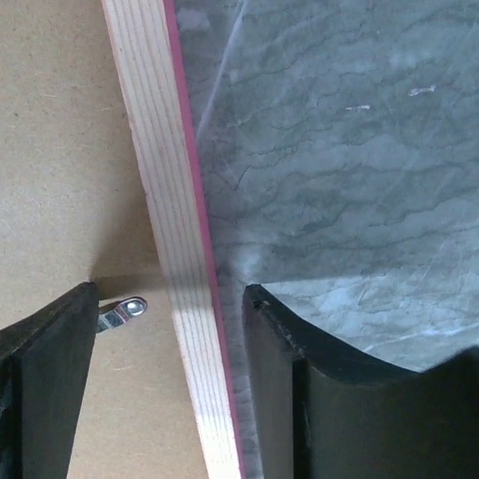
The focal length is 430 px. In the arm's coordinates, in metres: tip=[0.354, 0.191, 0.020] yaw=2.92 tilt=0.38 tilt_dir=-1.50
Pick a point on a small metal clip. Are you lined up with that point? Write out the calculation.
Small metal clip: at (130, 308)
Spot straight below the gripper: (169, 291)
Gap right in the image ~ -0.015 m
Gap up in the image ~ -0.011 m
Image right, in the arm's axes = (cos(yaw), sin(yaw)) = (cos(2.92), sin(2.92)) = (-0.976, 0.220)
Image up, in the arm's axes = (-sin(yaw), cos(yaw)) = (-0.220, -0.976)
Move = gap right * image right + gap up * image up = -0.015 * (-0.976, 0.220) + (-0.011) * (-0.220, -0.976) = (0.017, 0.007) m
Target = tip + move = (0.354, 0.191) + (0.017, 0.007) = (0.371, 0.198) m
Distance to move = sqrt(0.017**2 + 0.007**2) = 0.018 m
Lined up (within 0.02 m)? 0.018 < 0.02, so yes
